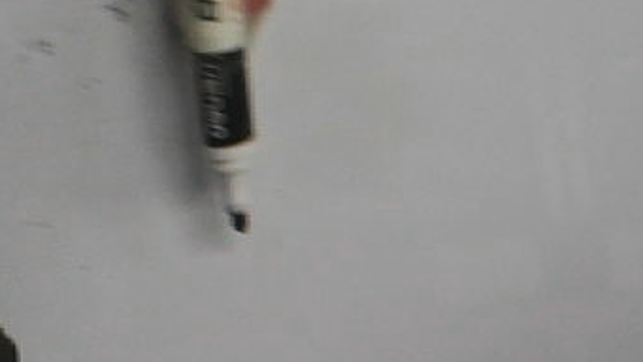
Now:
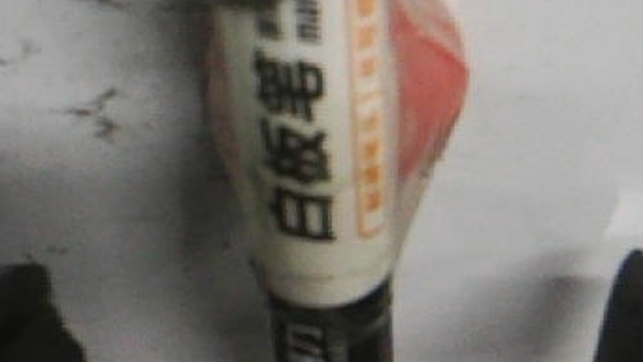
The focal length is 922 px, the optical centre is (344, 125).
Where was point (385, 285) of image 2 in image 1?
[242, 50]
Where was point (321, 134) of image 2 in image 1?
out of view
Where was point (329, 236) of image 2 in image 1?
[214, 18]
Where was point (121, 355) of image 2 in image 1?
[127, 140]
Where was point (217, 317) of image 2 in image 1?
[173, 115]
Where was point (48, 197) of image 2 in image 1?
[92, 50]
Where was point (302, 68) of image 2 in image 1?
out of view
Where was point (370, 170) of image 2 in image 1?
out of view
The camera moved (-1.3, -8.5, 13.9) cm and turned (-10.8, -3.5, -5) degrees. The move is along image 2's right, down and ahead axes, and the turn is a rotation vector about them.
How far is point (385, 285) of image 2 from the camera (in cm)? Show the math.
Same point in image 1: (242, 50)
Lens distortion: small
With the camera's turn undone = (242, 50) rotated by (10.8, 3.5, 5) degrees = (311, -135)
Shift in y = -135 - 285 = -420 px
Pixels from centre = -135 - 125 = -260 px
Depth = (focal length * move down - pixels from centre * move ahead) / shift = (922 * (-8.5) - (-260) * 13.9) / (-420) = (-7837 - (-3614)) / (-420) = -4223 / (-420) = 10.1 cm
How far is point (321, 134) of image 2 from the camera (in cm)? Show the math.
Same point in image 1: out of view, so can't triangulate
Estimated depth ≈ 8.6 cm
